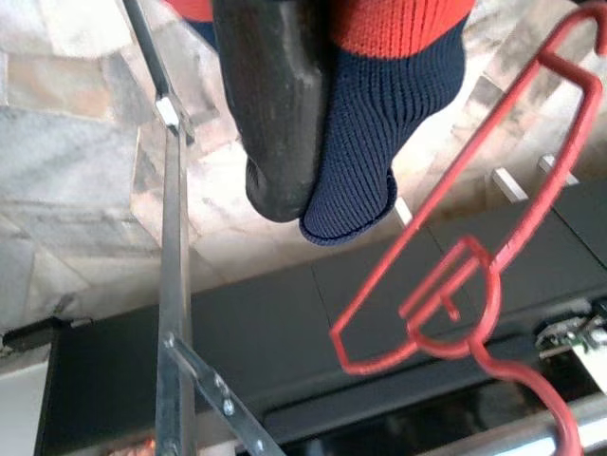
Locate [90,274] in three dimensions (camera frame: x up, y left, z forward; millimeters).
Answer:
(-138, 667, 1184)

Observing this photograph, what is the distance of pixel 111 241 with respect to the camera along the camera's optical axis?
1.102m

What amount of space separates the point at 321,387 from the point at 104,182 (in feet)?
2.415

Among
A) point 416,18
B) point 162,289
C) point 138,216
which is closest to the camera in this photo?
point 416,18

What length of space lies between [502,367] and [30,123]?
3.130ft

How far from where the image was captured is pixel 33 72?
0.736 m

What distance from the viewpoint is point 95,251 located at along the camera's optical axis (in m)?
1.115

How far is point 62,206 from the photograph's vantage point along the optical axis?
38.01 inches

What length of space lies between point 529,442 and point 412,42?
21.3 centimetres

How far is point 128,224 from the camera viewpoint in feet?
3.518

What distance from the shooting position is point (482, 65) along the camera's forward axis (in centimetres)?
98.9

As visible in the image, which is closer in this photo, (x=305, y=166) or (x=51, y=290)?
(x=305, y=166)

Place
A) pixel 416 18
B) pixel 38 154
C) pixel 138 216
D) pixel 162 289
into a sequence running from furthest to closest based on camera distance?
pixel 138 216 > pixel 38 154 > pixel 162 289 > pixel 416 18

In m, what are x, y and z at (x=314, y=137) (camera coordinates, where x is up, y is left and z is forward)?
(0.019, -0.002, 0.076)

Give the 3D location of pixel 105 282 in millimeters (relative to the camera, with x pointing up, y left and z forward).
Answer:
(-171, 644, 1232)

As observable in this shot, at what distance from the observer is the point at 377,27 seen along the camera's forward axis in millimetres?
62

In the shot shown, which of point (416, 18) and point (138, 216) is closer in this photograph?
point (416, 18)

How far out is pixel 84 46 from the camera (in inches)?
28.56

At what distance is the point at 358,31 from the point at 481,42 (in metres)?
1.062

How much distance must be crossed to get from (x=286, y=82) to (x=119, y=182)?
100.5 cm

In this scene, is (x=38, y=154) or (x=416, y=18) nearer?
(x=416, y=18)

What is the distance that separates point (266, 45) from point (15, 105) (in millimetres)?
932

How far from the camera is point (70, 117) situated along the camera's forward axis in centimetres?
81.4
